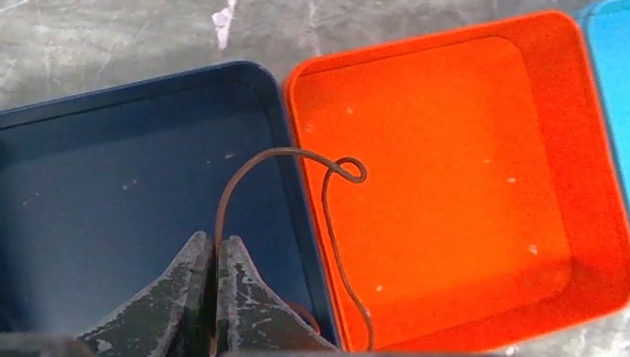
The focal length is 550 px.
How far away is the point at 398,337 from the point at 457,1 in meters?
0.23

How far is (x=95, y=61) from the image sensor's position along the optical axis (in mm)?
326

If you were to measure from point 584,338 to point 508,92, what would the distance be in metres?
0.18

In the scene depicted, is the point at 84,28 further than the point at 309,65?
Yes

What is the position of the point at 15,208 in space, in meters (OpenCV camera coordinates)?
(-0.180, 0.018, 0.309)

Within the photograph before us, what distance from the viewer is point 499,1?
1.310 ft

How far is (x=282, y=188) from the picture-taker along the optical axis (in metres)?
0.35

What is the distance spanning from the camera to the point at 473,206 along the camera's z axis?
0.39 m

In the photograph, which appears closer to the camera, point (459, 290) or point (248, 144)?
point (248, 144)

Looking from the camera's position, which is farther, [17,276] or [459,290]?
[459,290]

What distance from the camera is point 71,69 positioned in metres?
0.32

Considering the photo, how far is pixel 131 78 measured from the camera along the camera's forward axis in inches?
13.04

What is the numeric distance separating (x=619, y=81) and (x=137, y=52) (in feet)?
1.10

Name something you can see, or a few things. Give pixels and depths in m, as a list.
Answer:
- navy tray [117, 189]: 0.325 m

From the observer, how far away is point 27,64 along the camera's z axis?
31.5 cm

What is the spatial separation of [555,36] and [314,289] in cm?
21.5

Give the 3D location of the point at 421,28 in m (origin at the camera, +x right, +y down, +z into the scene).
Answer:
(0.070, -0.101, 0.383)

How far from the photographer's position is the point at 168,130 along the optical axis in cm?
33.4
